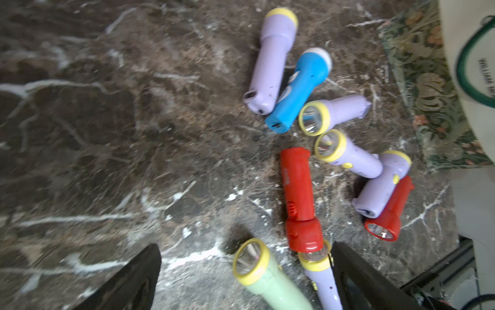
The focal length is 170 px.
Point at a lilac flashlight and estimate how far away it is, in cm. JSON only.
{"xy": [279, 29], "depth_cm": 21.3}
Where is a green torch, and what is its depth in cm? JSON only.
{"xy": [256, 269], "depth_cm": 17.5}
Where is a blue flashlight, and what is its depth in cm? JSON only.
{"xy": [313, 66], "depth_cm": 23.0}
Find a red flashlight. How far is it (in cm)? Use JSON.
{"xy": [303, 227], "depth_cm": 21.1}
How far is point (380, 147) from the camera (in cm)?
34.4
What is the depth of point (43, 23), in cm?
15.8
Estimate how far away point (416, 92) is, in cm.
37.0
